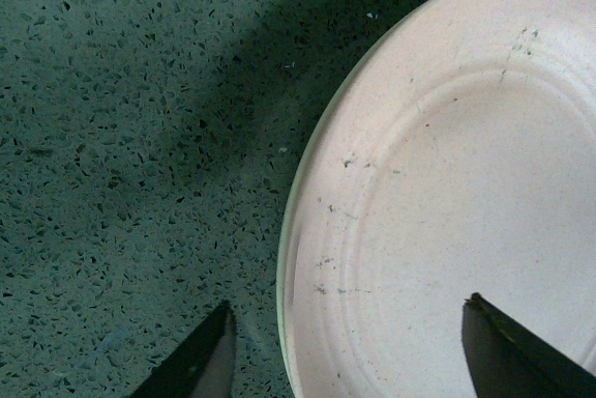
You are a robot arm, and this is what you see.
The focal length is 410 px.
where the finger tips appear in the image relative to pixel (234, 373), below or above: Above
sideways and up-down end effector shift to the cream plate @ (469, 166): Right: 2.4 inches, up: 0.1 inches
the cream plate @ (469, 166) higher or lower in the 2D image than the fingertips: Higher
